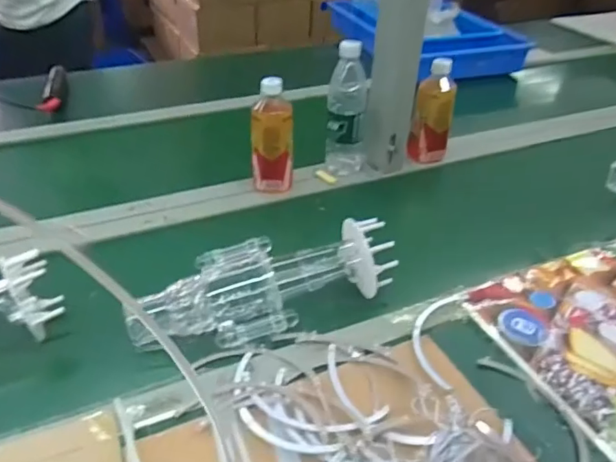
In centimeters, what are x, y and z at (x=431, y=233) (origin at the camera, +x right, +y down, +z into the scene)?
(26.2, 0.5, 112.8)

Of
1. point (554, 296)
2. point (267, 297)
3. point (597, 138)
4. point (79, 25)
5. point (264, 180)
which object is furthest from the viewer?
point (79, 25)

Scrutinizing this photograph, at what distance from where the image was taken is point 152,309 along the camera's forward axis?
2.065 ft

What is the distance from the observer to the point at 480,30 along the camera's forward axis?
1435 millimetres

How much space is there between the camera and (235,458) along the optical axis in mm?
510

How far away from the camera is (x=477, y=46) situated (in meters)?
1.440

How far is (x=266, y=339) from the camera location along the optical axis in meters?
0.631

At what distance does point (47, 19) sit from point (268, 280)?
141.3cm

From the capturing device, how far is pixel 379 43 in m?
0.868

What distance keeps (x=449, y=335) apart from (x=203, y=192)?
476mm

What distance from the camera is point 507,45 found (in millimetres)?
1415

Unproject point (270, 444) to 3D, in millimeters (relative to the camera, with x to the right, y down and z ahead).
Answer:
(-37, 210, 523)

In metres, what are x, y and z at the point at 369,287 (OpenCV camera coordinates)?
(0.076, 0.070, 0.656)

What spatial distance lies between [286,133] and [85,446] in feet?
1.722

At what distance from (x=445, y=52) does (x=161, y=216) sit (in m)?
0.965

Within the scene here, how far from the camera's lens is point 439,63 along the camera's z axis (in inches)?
36.83

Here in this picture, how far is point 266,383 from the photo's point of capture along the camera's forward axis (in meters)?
0.567

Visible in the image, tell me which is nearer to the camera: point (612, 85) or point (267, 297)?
point (267, 297)

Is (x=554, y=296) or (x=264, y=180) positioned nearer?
(x=554, y=296)

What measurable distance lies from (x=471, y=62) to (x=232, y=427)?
1245 mm

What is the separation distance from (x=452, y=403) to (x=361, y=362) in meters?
0.109

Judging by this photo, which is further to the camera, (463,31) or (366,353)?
(463,31)

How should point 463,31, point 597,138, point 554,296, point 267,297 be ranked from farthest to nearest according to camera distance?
point 463,31
point 597,138
point 554,296
point 267,297
